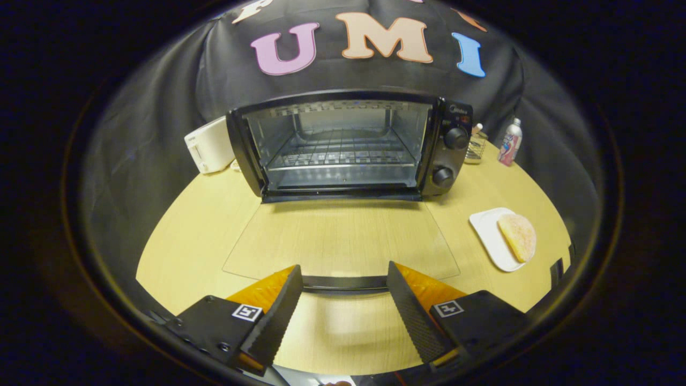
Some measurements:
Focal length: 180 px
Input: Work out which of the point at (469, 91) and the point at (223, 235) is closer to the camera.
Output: the point at (223, 235)
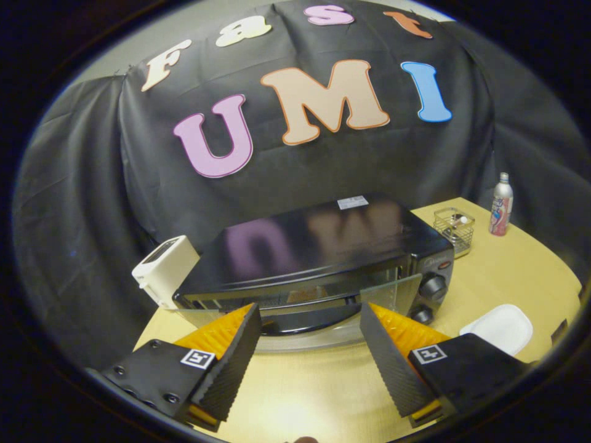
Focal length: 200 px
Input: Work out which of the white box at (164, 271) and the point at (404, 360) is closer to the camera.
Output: the point at (404, 360)
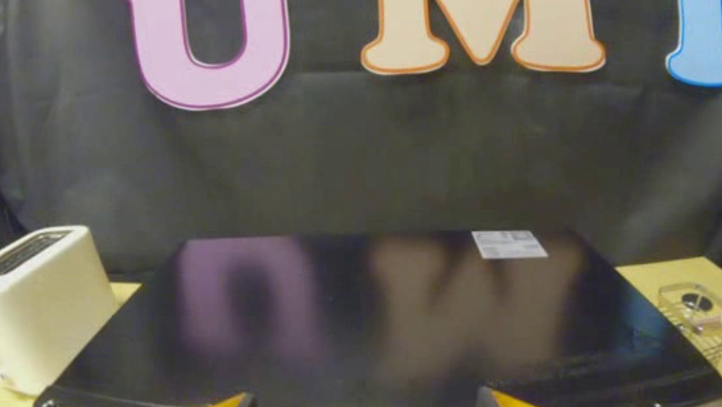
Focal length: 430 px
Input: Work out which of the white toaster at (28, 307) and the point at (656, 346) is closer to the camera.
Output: the point at (656, 346)
